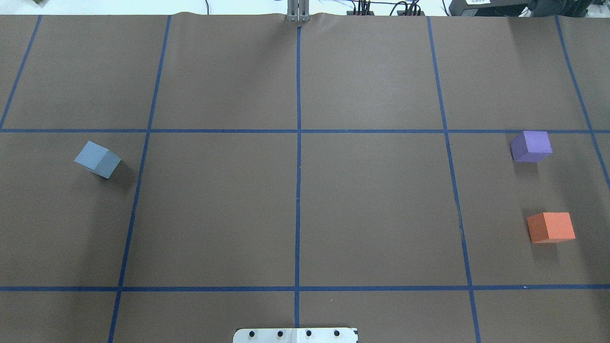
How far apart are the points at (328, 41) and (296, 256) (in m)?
0.645
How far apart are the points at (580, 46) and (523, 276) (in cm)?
75.0
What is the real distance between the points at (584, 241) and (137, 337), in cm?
105.8
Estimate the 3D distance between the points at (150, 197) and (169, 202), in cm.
5.1
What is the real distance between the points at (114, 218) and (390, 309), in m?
0.687
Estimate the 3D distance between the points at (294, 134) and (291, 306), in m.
0.429
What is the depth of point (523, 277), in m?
0.775
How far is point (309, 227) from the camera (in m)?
0.812
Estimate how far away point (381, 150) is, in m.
0.888
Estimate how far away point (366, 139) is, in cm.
89.4
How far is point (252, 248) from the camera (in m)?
0.789
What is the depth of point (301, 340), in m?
0.707
